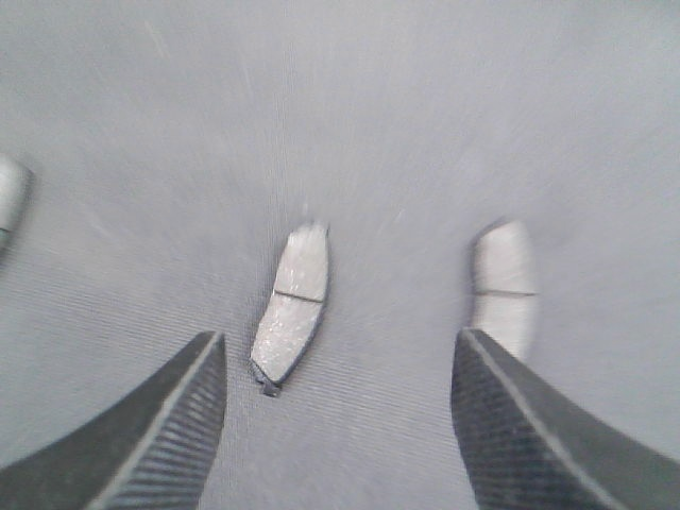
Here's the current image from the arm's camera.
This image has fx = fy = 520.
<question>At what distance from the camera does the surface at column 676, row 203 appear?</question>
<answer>about 15.5 in</answer>
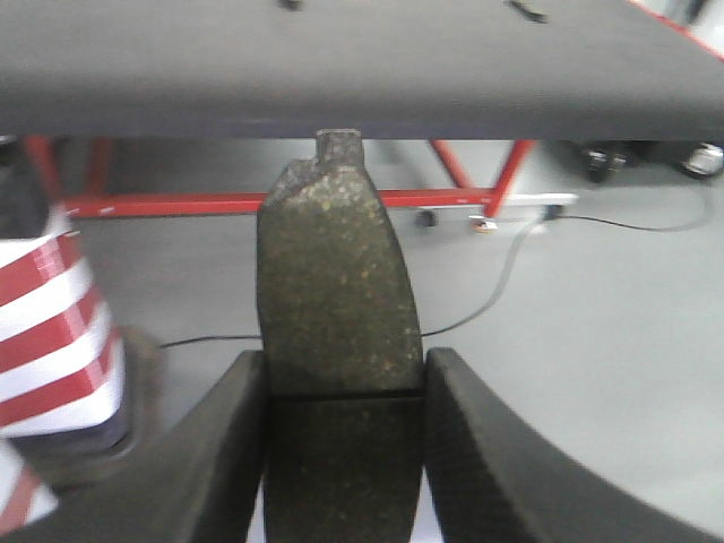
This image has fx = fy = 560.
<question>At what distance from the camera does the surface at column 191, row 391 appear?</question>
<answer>about 51.2 in</answer>
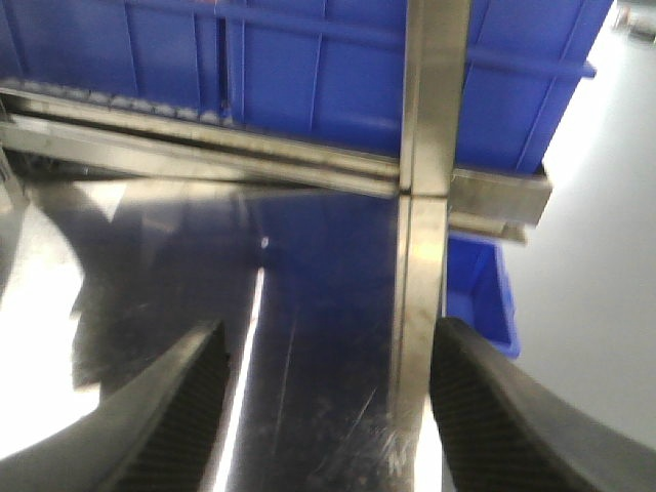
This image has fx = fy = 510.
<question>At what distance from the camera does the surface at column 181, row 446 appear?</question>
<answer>about 3.4 in</answer>
